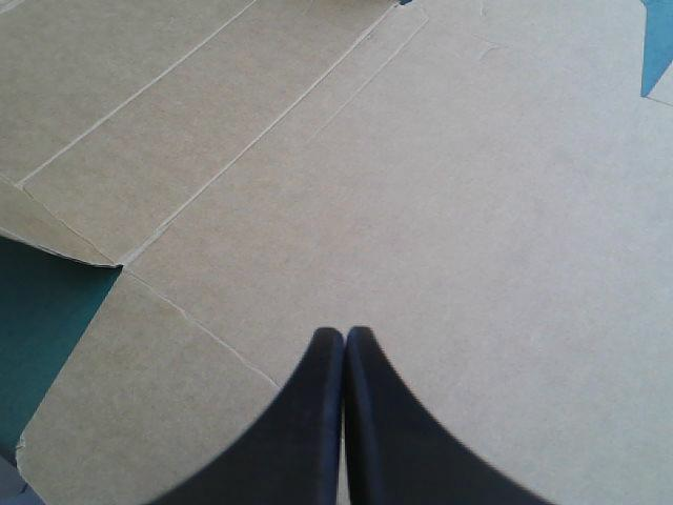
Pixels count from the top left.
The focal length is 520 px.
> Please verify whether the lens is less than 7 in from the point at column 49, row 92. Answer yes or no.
no
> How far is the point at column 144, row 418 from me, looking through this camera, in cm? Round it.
24 cm or so.
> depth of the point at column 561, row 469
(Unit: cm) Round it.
About 22 cm from the camera.
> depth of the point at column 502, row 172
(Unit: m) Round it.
0.30 m or so.
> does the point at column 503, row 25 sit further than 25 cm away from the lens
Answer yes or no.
yes
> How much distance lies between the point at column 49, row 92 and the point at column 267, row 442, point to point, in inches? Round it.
Roughly 14 in.
